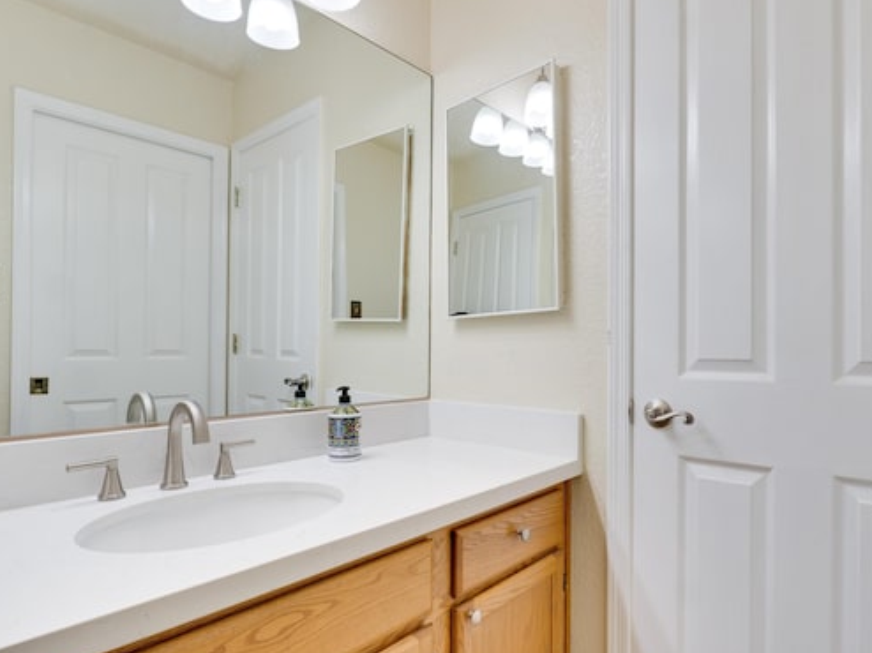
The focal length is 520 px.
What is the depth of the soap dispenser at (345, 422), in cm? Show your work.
Edges: (344, 385), (344, 459)
Actual size ≈ 18.2 cm
Size in the image = 459 − 385 = 74 px
Depth = focal length × actual size ÷ size in the image = 520 × 18.2 ÷ 74 = 127.9 cm
